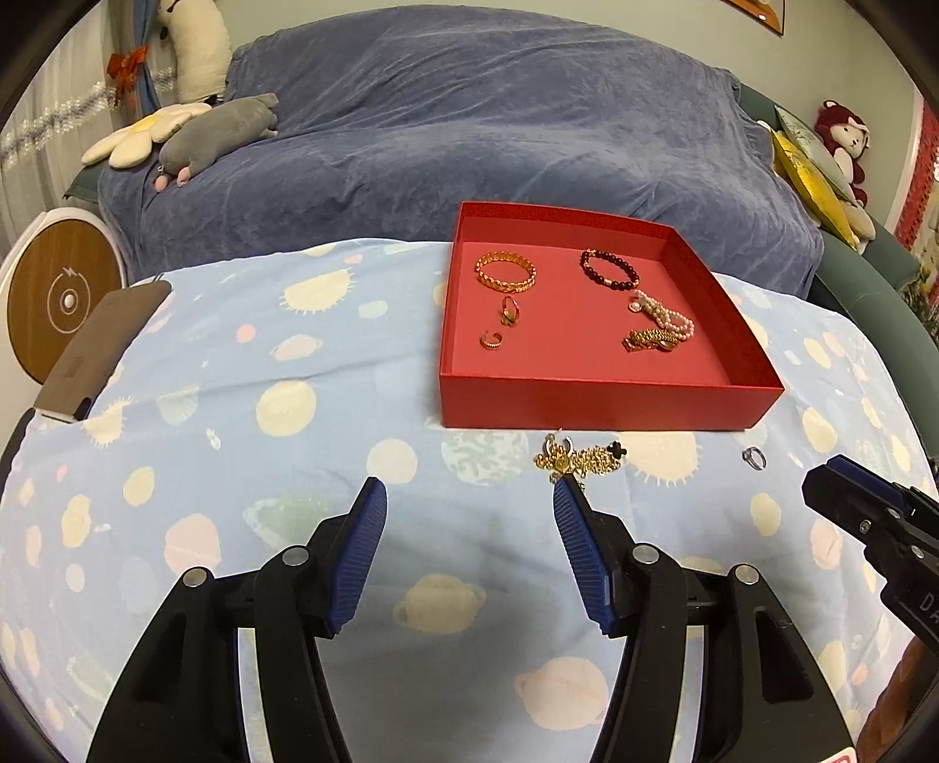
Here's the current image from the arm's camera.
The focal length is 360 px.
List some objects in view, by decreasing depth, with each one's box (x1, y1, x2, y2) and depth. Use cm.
- gold earring: [501, 296, 520, 328], 28.9 cm
- red box: [439, 202, 784, 431], 26.0 cm
- silver ring: [742, 447, 767, 471], 21.4 cm
- gold chain necklace: [533, 433, 626, 483], 21.0 cm

